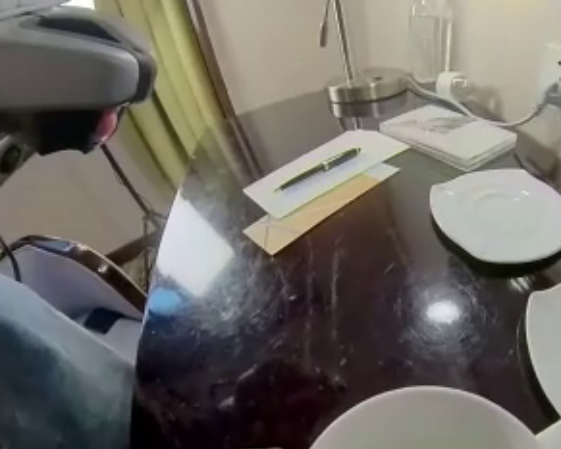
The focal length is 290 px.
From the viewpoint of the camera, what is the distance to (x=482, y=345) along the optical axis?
0.495 ft

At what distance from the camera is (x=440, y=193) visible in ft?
0.92

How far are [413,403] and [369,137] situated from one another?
43.2cm

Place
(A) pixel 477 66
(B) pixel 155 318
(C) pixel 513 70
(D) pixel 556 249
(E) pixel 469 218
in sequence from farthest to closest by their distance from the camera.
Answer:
(A) pixel 477 66, (C) pixel 513 70, (B) pixel 155 318, (E) pixel 469 218, (D) pixel 556 249

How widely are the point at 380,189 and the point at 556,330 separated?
0.24 meters

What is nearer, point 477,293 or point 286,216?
point 477,293

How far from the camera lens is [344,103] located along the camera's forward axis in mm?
625

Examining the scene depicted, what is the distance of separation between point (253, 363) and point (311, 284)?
0.08 metres

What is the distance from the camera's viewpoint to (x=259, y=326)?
0.25 metres

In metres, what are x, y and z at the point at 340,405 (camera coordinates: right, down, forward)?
(0.031, 0.117, 0.166)

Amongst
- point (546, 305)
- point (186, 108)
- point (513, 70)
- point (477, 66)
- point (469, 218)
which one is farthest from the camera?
point (186, 108)

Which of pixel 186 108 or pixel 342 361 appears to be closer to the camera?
pixel 342 361

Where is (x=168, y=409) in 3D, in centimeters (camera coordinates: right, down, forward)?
(-10.4, 14.0, 22.5)

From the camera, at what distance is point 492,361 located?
0.14 m

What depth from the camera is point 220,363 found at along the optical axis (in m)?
0.24

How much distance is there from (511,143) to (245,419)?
446 millimetres

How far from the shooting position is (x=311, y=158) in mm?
448

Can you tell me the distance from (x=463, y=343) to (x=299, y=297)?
0.14 meters

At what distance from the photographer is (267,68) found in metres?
1.20

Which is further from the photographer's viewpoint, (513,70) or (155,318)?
(513,70)

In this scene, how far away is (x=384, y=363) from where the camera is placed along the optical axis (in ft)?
0.57

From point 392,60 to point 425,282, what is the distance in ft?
3.17

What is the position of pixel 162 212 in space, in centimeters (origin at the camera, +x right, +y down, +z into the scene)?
(-58.7, -7.2, 159.8)
